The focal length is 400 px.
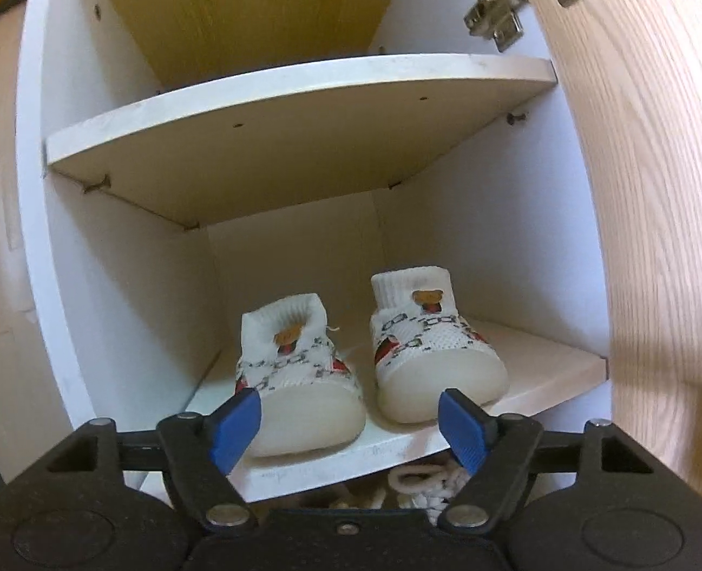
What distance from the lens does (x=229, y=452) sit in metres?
0.104

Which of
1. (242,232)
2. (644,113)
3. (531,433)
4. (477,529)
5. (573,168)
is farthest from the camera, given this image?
(242,232)

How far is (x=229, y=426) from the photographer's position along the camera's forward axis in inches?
4.16

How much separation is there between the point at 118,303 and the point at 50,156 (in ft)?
0.297

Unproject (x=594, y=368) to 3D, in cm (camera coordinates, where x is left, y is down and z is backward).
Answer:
(-13.1, 4.2, -18.5)

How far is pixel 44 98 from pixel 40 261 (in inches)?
3.07

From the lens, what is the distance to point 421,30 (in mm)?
283

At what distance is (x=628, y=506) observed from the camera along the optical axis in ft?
0.160

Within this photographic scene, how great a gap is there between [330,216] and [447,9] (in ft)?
1.030

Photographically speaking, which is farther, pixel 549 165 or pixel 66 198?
pixel 549 165

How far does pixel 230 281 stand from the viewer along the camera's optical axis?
0.494 meters

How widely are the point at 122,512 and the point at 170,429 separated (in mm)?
37

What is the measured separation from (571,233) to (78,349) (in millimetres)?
250

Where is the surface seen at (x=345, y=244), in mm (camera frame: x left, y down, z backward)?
(8, -53, -519)

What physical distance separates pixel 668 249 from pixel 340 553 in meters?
0.177

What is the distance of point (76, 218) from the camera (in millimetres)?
157

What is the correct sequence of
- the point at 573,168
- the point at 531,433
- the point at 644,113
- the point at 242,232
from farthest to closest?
the point at 242,232
the point at 573,168
the point at 644,113
the point at 531,433

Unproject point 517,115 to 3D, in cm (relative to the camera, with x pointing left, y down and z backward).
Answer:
(-10.1, -10.6, -21.6)

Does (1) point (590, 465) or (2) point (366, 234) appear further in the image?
(2) point (366, 234)

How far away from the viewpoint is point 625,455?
7.1 centimetres

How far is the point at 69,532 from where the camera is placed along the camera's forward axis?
0.041 m

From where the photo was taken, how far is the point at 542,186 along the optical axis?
214 millimetres

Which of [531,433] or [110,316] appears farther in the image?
[110,316]
